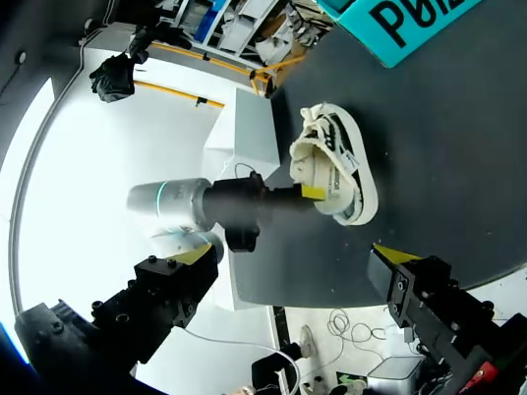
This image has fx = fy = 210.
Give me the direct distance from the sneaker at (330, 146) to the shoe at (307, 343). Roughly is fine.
Approximately 1712 mm.

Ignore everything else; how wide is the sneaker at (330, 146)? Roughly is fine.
Approximately 127 mm.

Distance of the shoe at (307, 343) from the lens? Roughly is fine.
Approximately 1287 mm.

